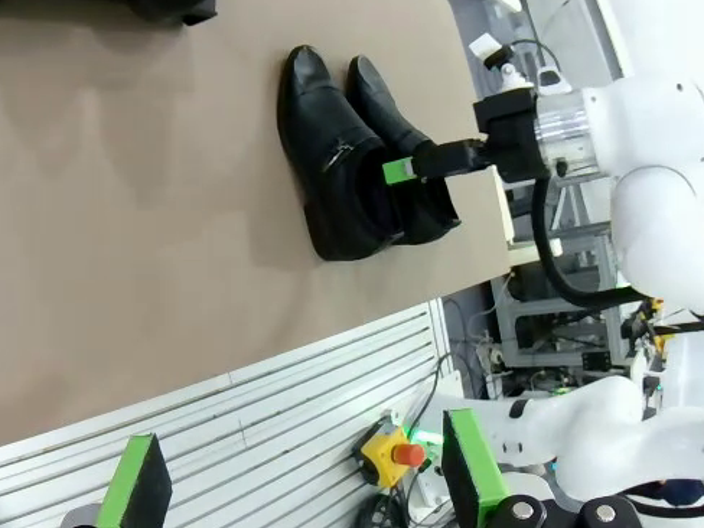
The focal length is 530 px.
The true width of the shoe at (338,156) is 4.2 in.
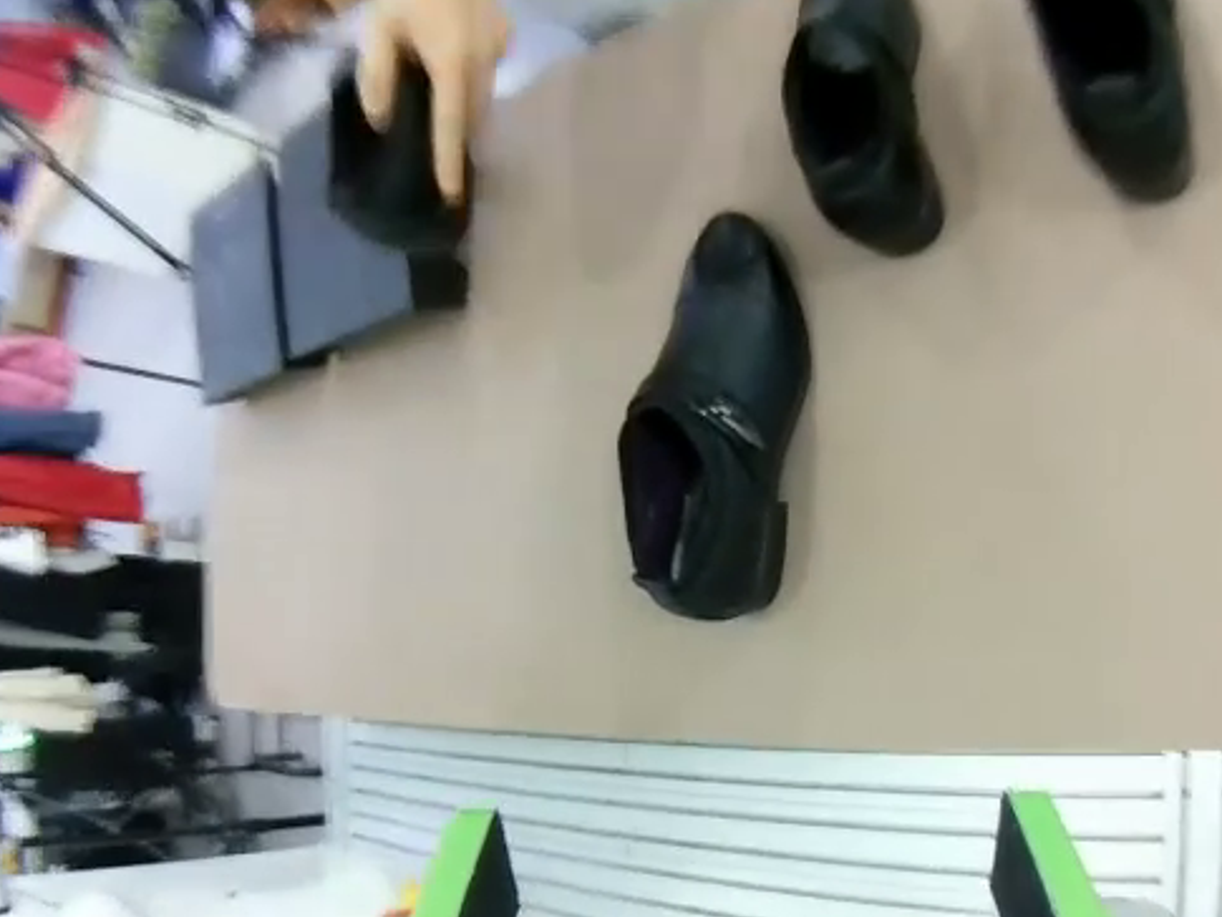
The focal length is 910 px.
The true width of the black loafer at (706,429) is 4.0 in.
